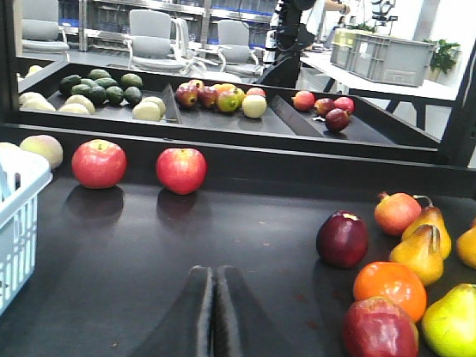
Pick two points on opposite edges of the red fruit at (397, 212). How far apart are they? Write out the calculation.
Actual size ≈ 7.6 cm
Endpoints: (397, 235), (398, 193)
Size in pixels = sqrt((398 - 397)^2 + (235 - 193)^2) = 42 px
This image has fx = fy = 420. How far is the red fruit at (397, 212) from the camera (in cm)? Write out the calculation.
Depth = focal length * actual size / size in pixels = 420 * 7.6 / 42 = 76.0 cm
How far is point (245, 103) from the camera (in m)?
1.463
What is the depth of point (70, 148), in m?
0.895
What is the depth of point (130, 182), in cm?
86.6
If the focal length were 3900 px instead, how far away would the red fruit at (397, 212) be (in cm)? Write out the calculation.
Depth = focal length * actual size / size in pixels = 3900 * 7.6 / 42 = 705.7 cm
